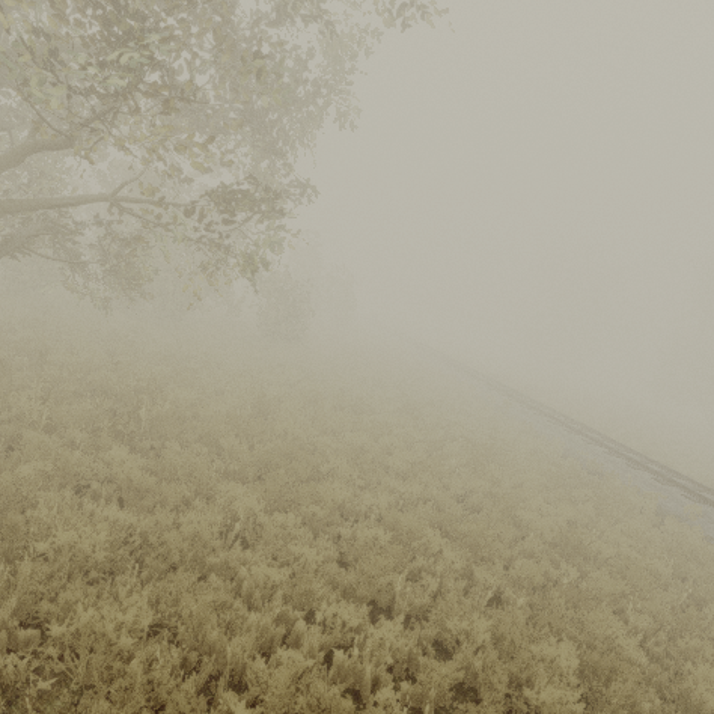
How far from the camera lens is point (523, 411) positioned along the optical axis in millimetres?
22465

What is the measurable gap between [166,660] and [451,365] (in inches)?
1197

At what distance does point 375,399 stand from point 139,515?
1099 centimetres

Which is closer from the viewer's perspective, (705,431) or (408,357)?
(408,357)

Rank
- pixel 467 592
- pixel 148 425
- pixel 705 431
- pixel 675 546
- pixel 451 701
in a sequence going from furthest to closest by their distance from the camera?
pixel 705 431 → pixel 675 546 → pixel 148 425 → pixel 467 592 → pixel 451 701

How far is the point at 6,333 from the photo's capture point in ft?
44.5

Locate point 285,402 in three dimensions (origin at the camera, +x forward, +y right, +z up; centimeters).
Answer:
(1392, -201, -138)

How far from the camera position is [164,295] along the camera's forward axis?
20533 millimetres

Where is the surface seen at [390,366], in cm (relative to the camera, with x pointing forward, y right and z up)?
(2638, 194, -65)

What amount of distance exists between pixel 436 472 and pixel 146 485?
19.2ft

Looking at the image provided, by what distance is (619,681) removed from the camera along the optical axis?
5263 mm

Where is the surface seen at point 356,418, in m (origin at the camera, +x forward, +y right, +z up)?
(14.27, 0.02, -1.87)

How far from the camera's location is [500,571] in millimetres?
7159

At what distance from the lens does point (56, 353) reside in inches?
486

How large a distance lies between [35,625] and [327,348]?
73.2ft

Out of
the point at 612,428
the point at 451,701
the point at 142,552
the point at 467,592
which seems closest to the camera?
the point at 451,701

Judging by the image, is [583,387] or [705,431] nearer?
[705,431]

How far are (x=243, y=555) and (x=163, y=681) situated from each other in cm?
219

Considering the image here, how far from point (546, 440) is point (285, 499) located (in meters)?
13.1

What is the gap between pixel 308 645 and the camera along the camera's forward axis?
192 inches

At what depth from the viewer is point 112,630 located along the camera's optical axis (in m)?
4.19

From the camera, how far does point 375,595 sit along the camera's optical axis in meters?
6.26

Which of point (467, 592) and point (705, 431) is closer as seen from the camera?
point (467, 592)
